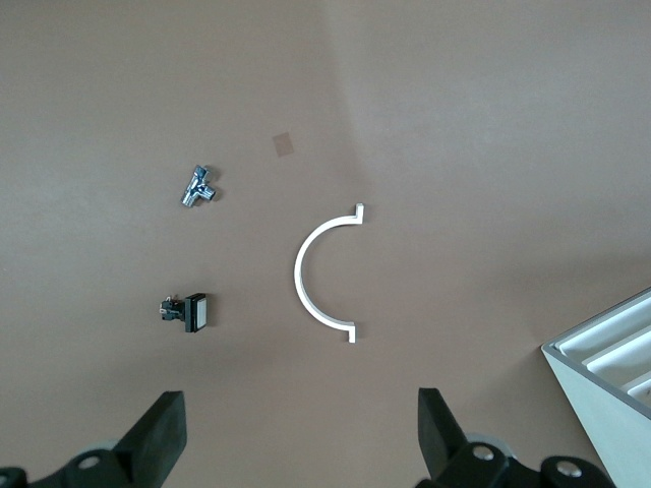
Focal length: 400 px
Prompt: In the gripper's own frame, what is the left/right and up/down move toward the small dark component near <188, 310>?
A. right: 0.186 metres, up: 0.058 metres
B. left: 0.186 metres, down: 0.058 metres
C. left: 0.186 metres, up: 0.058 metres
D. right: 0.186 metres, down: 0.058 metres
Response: B

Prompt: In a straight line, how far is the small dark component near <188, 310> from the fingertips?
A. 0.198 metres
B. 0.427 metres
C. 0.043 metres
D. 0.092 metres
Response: B

